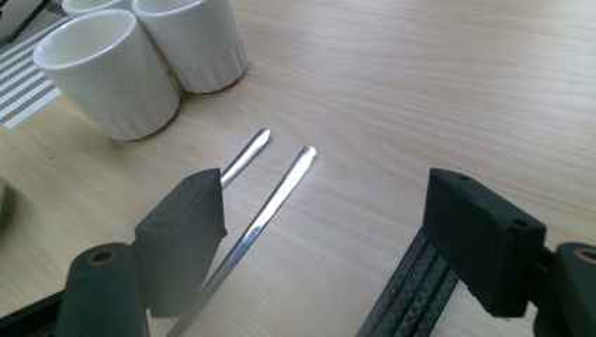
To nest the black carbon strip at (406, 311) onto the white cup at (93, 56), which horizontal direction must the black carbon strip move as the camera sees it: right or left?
left

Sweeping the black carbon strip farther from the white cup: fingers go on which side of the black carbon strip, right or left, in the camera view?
left

